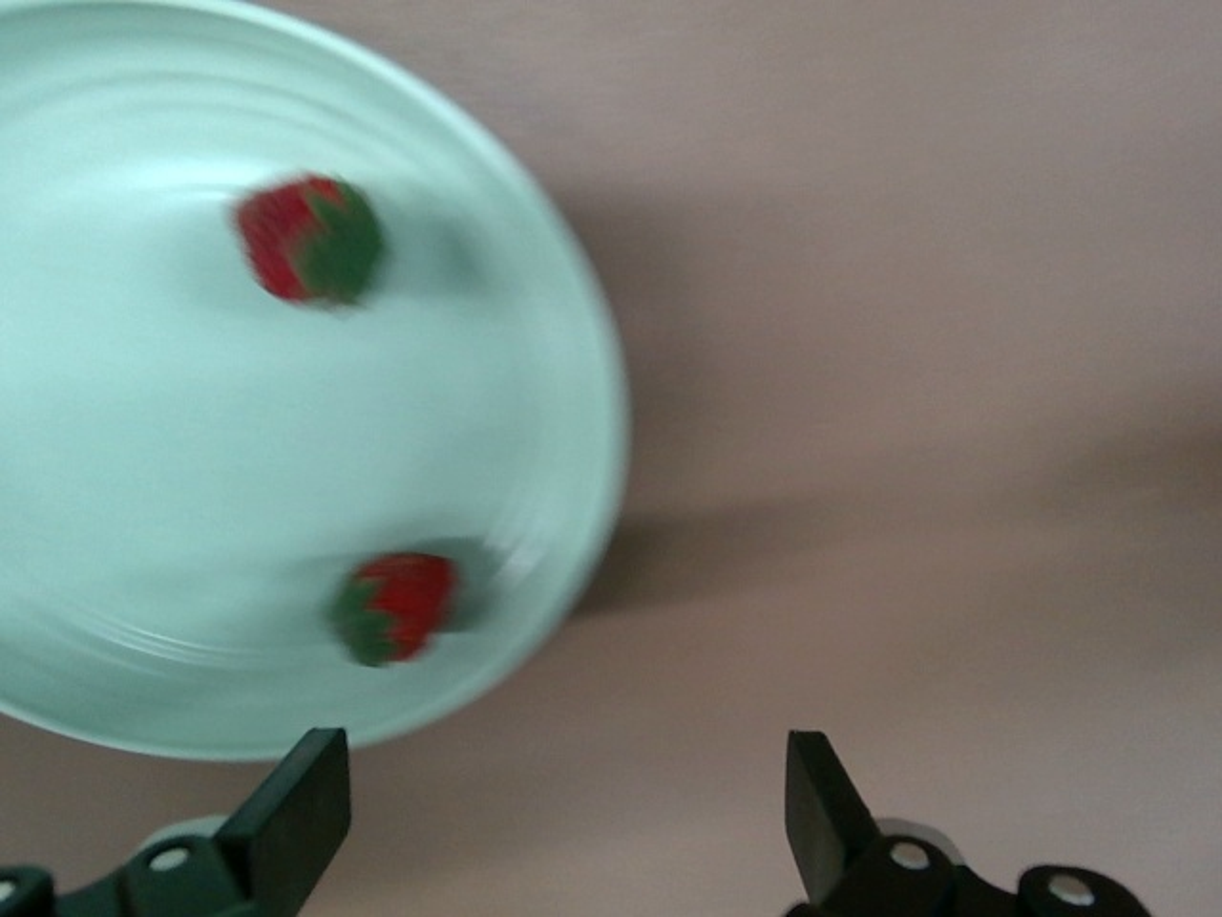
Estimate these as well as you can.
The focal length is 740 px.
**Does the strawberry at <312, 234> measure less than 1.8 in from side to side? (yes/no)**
Yes

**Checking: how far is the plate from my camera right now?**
About 8 in

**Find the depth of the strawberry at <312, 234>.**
About 7 in

